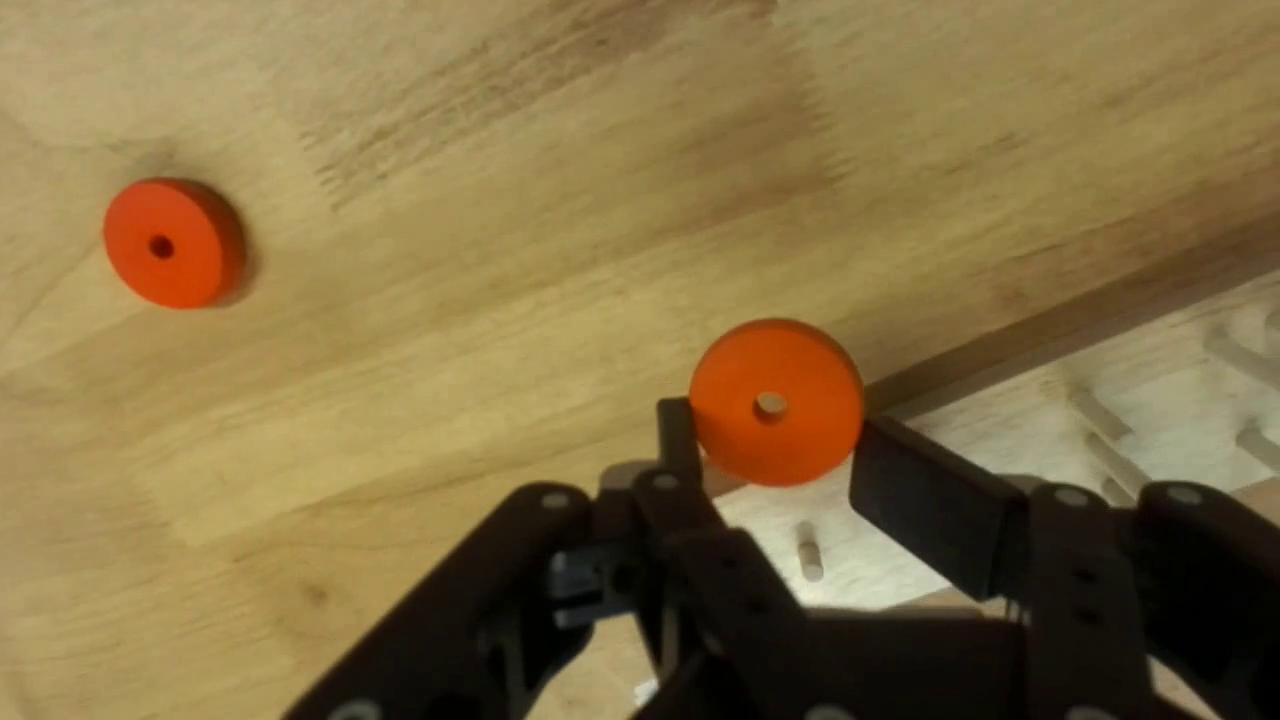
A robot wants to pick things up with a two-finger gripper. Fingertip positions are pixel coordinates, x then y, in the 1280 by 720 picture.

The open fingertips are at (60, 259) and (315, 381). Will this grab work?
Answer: No

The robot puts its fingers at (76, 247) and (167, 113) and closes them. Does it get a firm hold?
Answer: No

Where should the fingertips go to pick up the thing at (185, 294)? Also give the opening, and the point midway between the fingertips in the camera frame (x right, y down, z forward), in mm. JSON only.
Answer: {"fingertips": [[141, 139], [226, 339]], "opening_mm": 59, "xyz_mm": [-133, -35, 213]}

